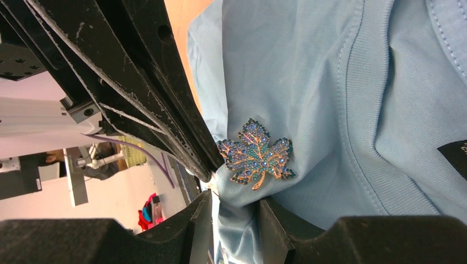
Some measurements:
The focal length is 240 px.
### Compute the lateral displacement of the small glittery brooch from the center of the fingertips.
Probably 0.9 cm to the right.

